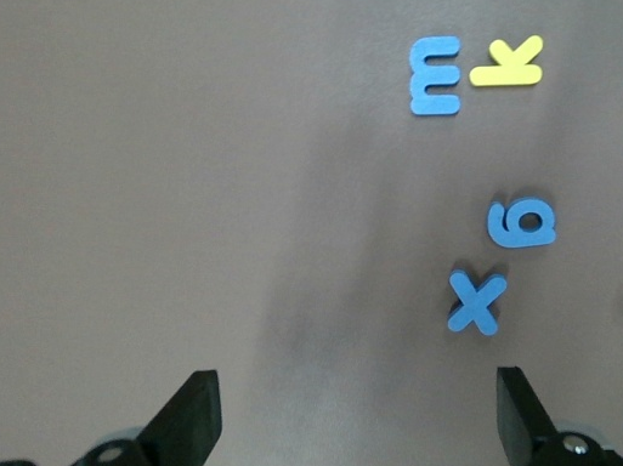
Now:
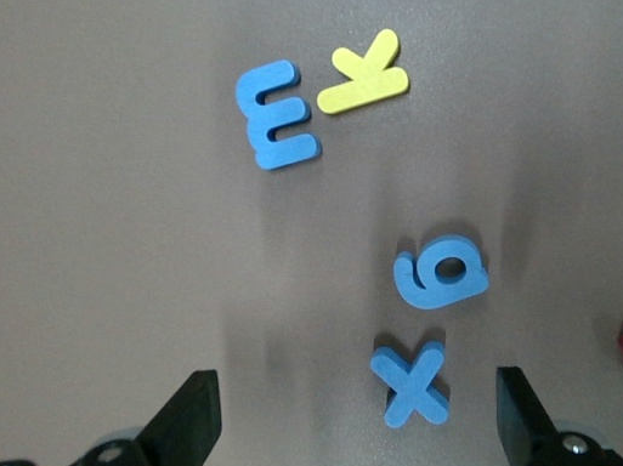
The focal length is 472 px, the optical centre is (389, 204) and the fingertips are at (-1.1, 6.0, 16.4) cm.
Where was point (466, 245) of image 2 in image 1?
[547, 206]
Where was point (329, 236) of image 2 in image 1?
[445, 176]
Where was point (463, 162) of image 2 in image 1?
[559, 143]
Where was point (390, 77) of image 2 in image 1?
[528, 70]
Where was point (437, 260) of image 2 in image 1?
[523, 212]
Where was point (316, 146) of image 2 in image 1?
[459, 106]
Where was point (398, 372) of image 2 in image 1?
[469, 289]
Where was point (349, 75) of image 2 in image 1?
[499, 61]
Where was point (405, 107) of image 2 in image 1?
[529, 93]
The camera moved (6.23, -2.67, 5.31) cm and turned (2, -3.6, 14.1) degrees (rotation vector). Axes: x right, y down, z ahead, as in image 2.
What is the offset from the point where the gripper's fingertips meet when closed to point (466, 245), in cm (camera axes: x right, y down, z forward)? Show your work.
Same point in image 1: (547, 206)
Lens distortion: small
With the camera's turn undone = (547, 206) rotated by (-2, 3.6, -14.1) degrees = (578, 179)
Shift in x = 578 - 466 = 112 px
Pixels from centre = 578 - 389 = 189 px
Depth = (focal length * move right - pixels from centre * move ahead) / shift = (472 * 6.23 - 189 * 5.31) / 112 = (2940.56 - 1003.59) / 112 = 1936.97 / 112 = 17.3 cm
Right of the camera = (x - centre x) * depth / focal length = (466 - 389) * 17.3 / 472 = 2.8 cm
Down from the camera = (y - centre y) * depth / focal length = (245 - 204) * 17.3 / 472 = 1.5 cm
From the fingertips = (right, down, depth) - fingertips = (2.8, 1.5, 17.3) - (-1.1, 6.0, 16.4) = (3.9, -4.5, 0.9) cm
Between the fingers? no
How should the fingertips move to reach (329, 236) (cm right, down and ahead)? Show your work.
Same point in image 1: (445, 176)
Lens distortion: small
With the camera's turn undone = (445, 176) rotated by (-2, 3.6, -14.1) degrees = (468, 176)
Shift in x = 468 - 329 = 139 px
Pixels from centre = 468 - 389 = 79 px
Depth = (focal length * move right - pixels from centre * move ahead) / shift = (472 * 6.23 - 79 * 5.31) / 139 = (2940.56 - 419.49) / 139 = 2521.07 / 139 = 18.1 cm
Right of the camera = (x - centre x) * depth / focal length = (329 - 389) * 18.1 / 472 = -2.3 cm
Down from the camera = (y - centre y) * depth / focal length = (236 - 204) * 18.1 / 472 = 1.2 cm
From the fingertips = (right, down, depth) - fingertips = (-2.3, 1.2, 18.1) - (-1.1, 6.0, 16.4) = (-1.2, -4.8, 1.7) cm
Between the fingers? no
